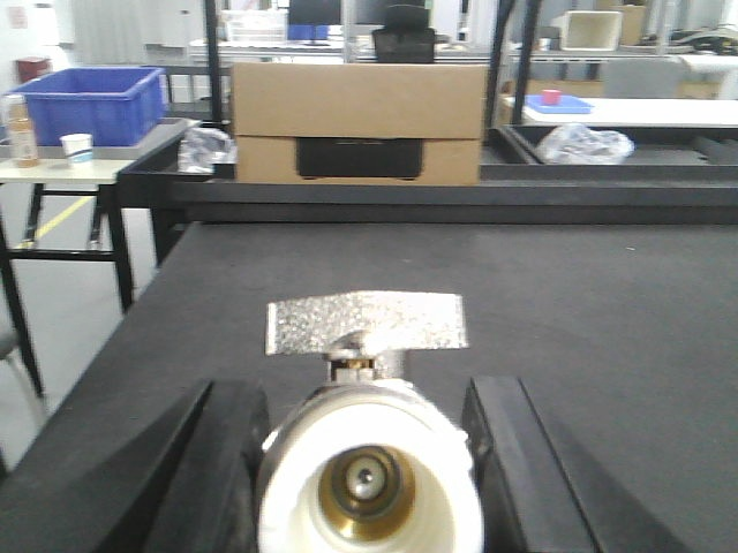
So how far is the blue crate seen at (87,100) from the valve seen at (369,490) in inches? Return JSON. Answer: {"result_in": 62.7}
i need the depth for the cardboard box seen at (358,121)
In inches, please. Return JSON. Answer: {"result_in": 39.7}
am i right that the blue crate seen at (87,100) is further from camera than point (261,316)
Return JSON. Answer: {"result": true}
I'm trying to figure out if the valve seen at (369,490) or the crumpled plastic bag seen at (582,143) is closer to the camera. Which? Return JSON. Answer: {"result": "valve"}
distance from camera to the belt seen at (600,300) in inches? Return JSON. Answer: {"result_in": 31.9}
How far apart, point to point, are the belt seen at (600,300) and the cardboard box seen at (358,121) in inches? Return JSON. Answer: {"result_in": 19.5}
